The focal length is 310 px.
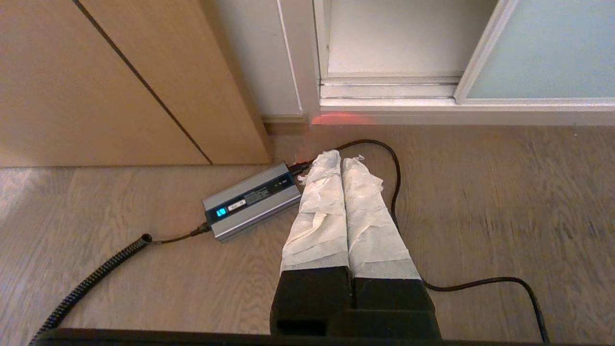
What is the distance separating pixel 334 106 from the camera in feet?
2.692

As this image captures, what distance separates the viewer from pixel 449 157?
2.632 feet

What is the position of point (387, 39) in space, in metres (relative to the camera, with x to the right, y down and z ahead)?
(0.224, -0.386, 0.878)

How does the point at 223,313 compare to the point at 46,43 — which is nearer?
the point at 46,43

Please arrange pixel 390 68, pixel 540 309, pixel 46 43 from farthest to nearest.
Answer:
pixel 390 68 → pixel 540 309 → pixel 46 43

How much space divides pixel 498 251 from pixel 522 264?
5.1 cm

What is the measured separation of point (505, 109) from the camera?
0.778 metres

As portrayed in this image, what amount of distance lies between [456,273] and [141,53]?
2.445ft

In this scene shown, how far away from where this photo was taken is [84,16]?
0.429 metres

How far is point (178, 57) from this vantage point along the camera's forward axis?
0.493 m

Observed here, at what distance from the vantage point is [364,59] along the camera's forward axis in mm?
857

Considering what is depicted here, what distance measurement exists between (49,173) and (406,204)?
1.020m

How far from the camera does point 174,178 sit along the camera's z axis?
0.863 metres

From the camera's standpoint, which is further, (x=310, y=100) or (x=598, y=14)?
(x=310, y=100)

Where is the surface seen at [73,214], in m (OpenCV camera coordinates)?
(-0.645, 0.104, 0.851)

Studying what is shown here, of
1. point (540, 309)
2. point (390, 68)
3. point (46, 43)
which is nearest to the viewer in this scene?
point (46, 43)

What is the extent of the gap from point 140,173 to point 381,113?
0.689 m

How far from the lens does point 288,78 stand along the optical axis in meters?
0.712

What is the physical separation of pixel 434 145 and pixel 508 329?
44.6cm

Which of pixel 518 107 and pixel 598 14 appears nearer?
pixel 598 14

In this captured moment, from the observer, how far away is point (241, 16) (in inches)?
22.20

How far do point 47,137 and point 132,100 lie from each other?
317mm

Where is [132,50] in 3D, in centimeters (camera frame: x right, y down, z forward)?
(-27.2, -19.6, 48.1)
